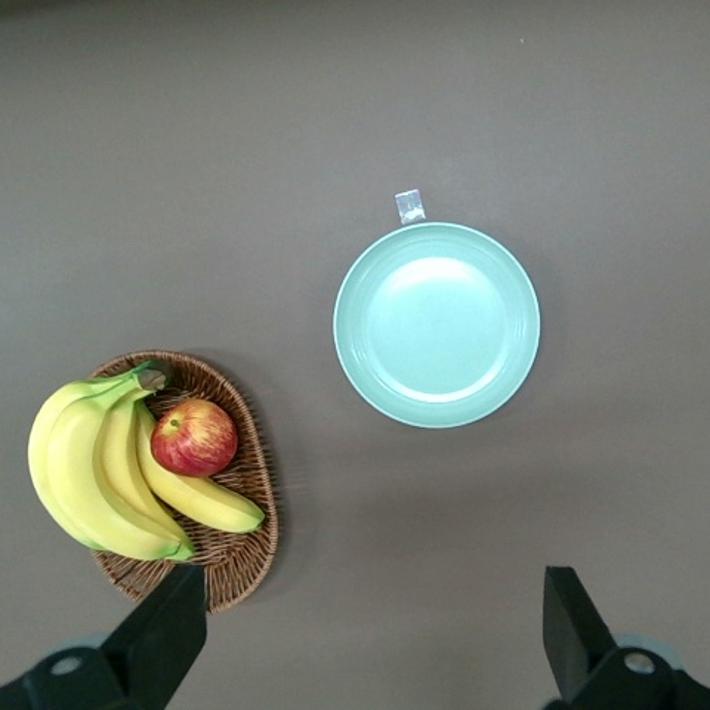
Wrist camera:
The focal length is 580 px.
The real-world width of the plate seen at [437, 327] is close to 0.198 meters.
